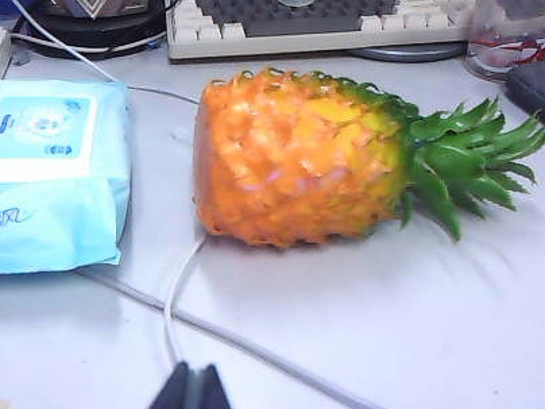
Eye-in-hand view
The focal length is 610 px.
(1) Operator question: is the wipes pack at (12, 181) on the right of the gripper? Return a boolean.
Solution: false
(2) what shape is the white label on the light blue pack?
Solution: it looks roughly rectangular.
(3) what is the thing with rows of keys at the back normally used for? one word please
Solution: typing
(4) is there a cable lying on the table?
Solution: yes, there is
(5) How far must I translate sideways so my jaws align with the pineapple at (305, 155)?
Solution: Estimate: 3.3 cm right.
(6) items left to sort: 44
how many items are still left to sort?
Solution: there are 44 items left to sort.
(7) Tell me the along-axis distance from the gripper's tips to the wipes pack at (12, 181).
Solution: 21.5 cm.
